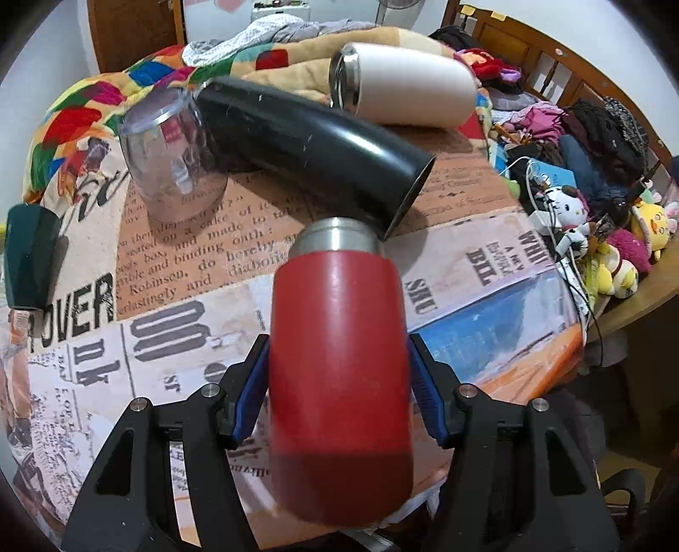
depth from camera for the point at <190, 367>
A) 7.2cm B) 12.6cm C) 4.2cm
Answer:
B
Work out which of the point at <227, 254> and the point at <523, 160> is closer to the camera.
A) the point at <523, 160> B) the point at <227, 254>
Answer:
B
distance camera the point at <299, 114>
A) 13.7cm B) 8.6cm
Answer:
A
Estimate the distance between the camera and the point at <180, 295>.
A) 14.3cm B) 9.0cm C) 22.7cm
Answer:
A
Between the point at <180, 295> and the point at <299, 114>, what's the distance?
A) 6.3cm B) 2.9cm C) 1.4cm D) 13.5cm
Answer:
D
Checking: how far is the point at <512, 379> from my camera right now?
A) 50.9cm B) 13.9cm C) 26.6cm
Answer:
B
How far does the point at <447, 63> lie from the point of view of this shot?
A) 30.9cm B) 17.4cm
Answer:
B
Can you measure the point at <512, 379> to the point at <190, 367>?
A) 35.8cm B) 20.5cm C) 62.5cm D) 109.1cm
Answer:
B
